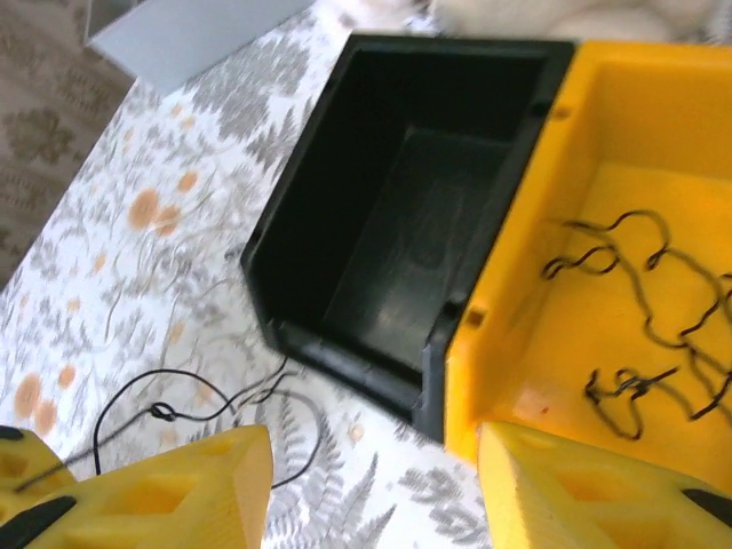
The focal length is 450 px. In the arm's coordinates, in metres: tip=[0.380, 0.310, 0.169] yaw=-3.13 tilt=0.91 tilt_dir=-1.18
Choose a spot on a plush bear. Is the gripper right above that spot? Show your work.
Plush bear: at (613, 20)
Going straight down, the gripper lands at: (504, 446)
Gap right in the image ~ 0.085 m
Gap up in the image ~ 0.183 m
Image right, in the arm's axes = (cos(yaw), sin(yaw)) = (cos(-3.13), sin(-3.13)) = (-1.000, -0.012)
Image up, in the arm's axes = (-sin(yaw), cos(yaw)) = (0.012, -1.000)
Move = gap right * image right + gap up * image up = 0.085 * (-1.000, -0.012) + 0.183 * (0.012, -1.000) = (-0.083, -0.184) m
Target = tip + move = (0.380, 0.310) + (-0.083, -0.184) = (0.297, 0.126) m
Length of the move = sqrt((-0.083)**2 + (-0.184)**2) = 0.202 m
Lined up (within 0.02 m)? 0.202 >= 0.02, so no
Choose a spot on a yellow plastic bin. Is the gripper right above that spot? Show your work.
Yellow plastic bin: at (613, 360)
Going straight down, the gripper lands at: (504, 446)
Gap right in the image ~ 0.055 m
Gap up in the image ~ 0.036 m
Image right, in the arm's axes = (cos(yaw), sin(yaw)) = (cos(-3.13), sin(-3.13)) = (-1.000, -0.012)
Image up, in the arm's axes = (-sin(yaw), cos(yaw)) = (0.012, -1.000)
Move = gap right * image right + gap up * image up = 0.055 * (-1.000, -0.012) + 0.036 * (0.012, -1.000) = (-0.055, -0.037) m
Target = tip + move = (0.380, 0.310) + (-0.055, -0.037) = (0.325, 0.273) m
Length of the move = sqrt((-0.055)**2 + (-0.037)**2) = 0.066 m
Lined up (within 0.02 m)? 0.066 >= 0.02, so no
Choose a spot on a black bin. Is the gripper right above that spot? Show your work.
Black bin: at (364, 257)
Going straight down, the gripper lands at: (504, 446)
Gap right in the image ~ -0.072 m
Gap up in the image ~ 0.115 m
Image right, in the arm's axes = (cos(yaw), sin(yaw)) = (cos(-3.13), sin(-3.13)) = (-1.000, -0.012)
Image up, in the arm's axes = (-sin(yaw), cos(yaw)) = (0.012, -1.000)
Move = gap right * image right + gap up * image up = -0.072 * (-1.000, -0.012) + 0.115 * (0.012, -1.000) = (0.073, -0.114) m
Target = tip + move = (0.380, 0.310) + (0.073, -0.114) = (0.453, 0.196) m
Length of the move = sqrt(0.073**2 + (-0.114)**2) = 0.135 m
Lined up (within 0.02 m)? 0.135 >= 0.02, so no
